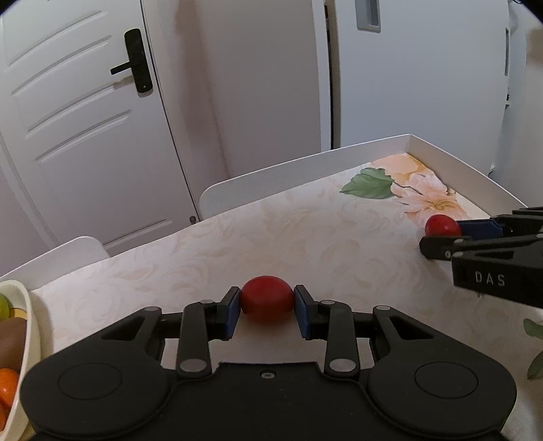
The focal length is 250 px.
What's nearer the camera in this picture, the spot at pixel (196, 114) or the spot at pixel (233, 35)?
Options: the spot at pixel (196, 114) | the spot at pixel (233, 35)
the spot at pixel (233, 35)
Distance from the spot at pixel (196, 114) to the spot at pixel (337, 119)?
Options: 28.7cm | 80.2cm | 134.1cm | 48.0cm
80.2cm
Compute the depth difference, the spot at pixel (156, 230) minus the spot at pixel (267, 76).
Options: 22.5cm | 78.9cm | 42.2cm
78.9cm
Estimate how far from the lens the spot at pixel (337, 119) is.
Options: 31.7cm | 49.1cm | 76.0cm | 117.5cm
31.7cm
